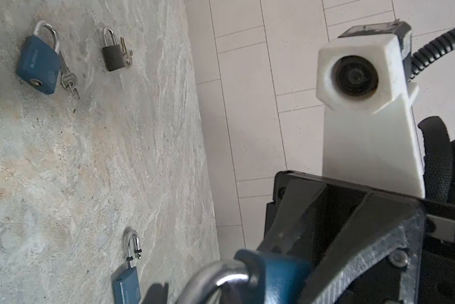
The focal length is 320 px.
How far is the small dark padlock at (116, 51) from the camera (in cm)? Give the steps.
Physical span ~ 5.3 cm
Opposite edges: (111, 28), (121, 68)
Apparent span = sqrt((121 - 111)**2 + (68 - 28)**2) = 41 px
Depth = focal length * physical span / apparent span = 320 * 5.3 / 41 = 41.4 cm
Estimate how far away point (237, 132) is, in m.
0.787
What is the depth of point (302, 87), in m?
0.736
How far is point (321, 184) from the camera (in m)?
0.171
